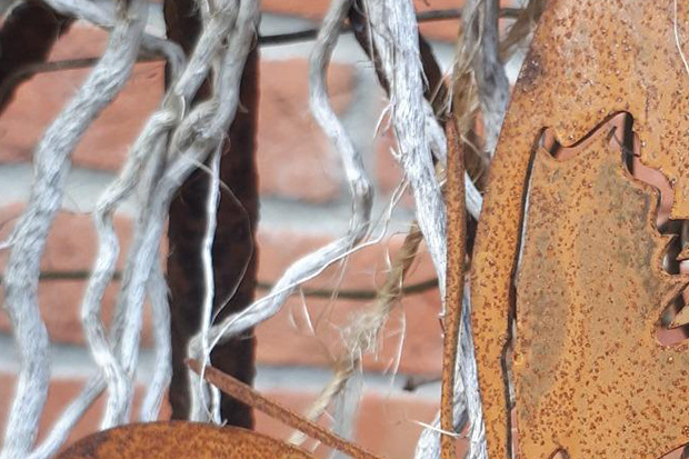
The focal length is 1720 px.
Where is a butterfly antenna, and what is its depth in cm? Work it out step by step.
Position in the image: (452, 276)
Edge pixels: (448, 438), (452, 118)
Apparent size = √((452 - 448)² + (438 - 118)²) = 320 px
True size ≈ 4.5 cm
Depth = focal length × true size / apparent size = 1720 × 4.5 / 320 = 24.2 cm
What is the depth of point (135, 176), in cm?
27.5
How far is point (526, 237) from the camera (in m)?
0.232
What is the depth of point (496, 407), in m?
0.235
